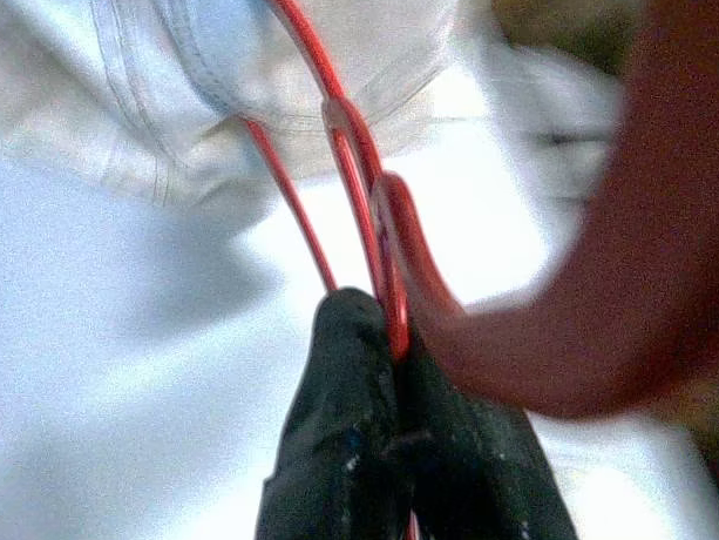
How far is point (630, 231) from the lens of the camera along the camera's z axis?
4.9 cm

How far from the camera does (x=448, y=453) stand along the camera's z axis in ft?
0.204

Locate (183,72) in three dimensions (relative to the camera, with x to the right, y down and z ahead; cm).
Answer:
(-5.2, -5.8, 14.1)

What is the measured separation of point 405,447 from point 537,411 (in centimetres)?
1.8

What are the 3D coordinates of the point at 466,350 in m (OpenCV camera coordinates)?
(0.015, 0.011, 0.066)

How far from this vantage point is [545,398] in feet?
0.197

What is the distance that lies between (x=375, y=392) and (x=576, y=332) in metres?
0.027

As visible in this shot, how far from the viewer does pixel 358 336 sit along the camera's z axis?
0.073 m

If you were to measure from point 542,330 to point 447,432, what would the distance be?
0.018m

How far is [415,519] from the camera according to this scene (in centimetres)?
7.0

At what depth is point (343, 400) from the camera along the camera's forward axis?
6.3 centimetres

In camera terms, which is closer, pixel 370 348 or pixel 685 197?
pixel 685 197

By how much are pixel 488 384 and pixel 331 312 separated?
0.093 ft

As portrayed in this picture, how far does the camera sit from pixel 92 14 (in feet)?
0.411

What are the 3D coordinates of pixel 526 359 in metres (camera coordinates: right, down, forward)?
(0.022, 0.012, 0.062)

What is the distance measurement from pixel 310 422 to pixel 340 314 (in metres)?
0.021

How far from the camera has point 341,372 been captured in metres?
0.067

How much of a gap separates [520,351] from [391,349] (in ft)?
0.068

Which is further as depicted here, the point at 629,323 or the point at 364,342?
the point at 364,342

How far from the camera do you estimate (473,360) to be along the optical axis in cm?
6.6
